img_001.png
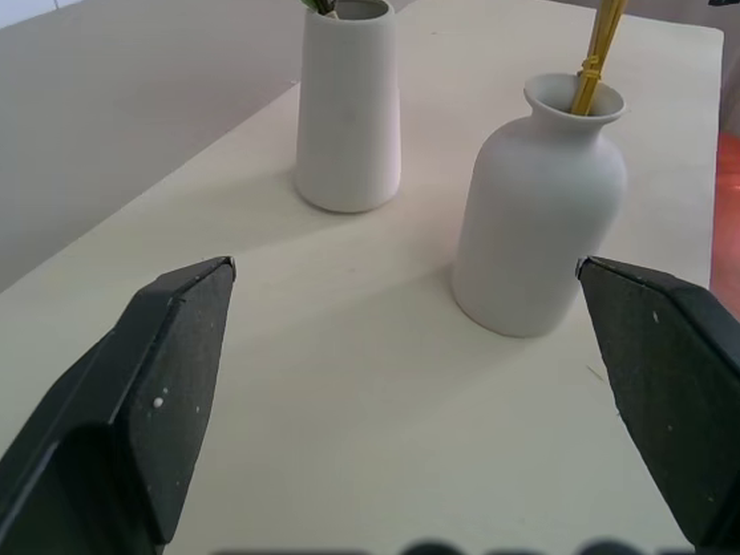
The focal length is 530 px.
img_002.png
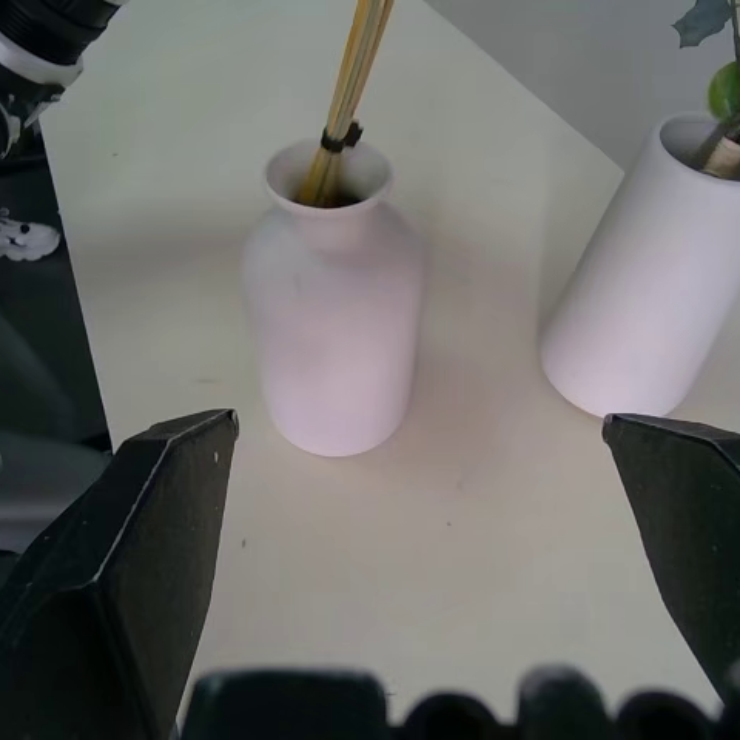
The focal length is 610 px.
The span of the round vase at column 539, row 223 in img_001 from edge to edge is 7.4cm.
